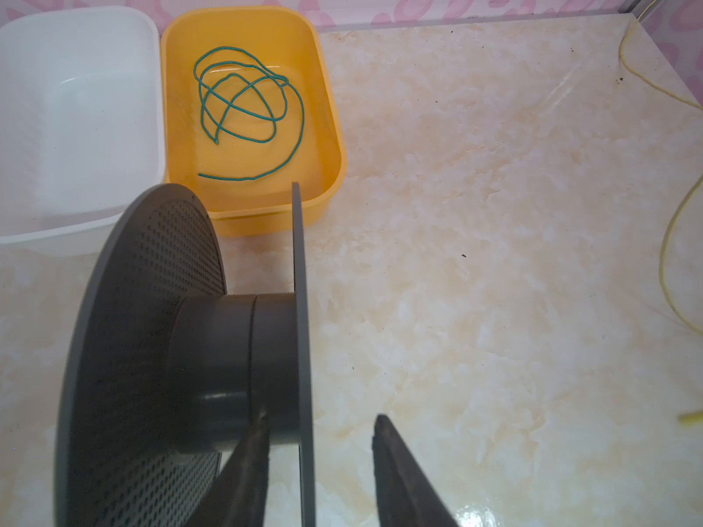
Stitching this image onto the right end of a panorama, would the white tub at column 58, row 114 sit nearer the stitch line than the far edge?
Yes.

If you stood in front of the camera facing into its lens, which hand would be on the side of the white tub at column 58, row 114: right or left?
Right.

